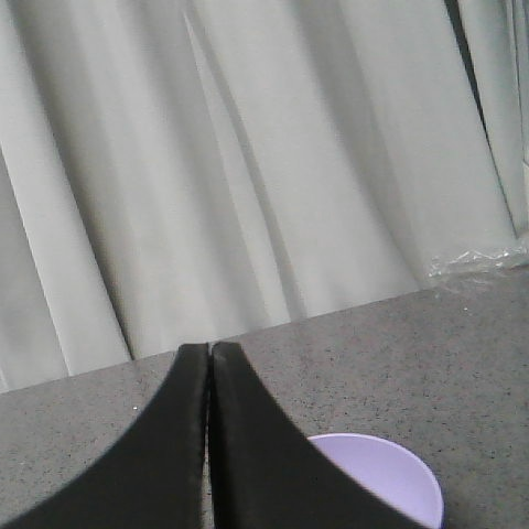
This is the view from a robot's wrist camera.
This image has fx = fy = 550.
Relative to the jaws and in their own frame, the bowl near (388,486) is 0.125 m to the right, 0.220 m down and 0.192 m forward.
